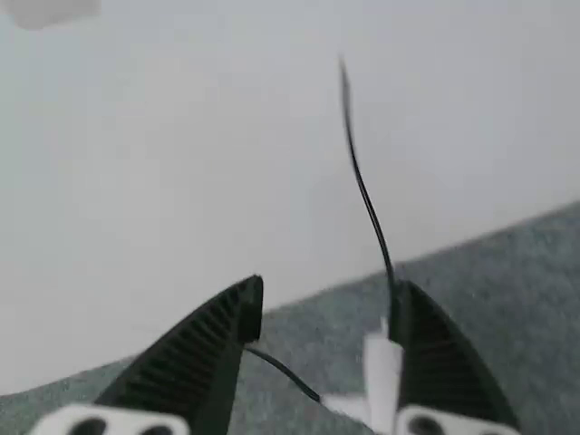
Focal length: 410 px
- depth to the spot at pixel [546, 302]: 16.2 inches
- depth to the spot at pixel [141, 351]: 18.0 inches
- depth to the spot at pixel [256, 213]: 15.4 inches
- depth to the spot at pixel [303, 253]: 17.1 inches
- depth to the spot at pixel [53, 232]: 13.8 inches
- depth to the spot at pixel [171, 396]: 3.2 inches
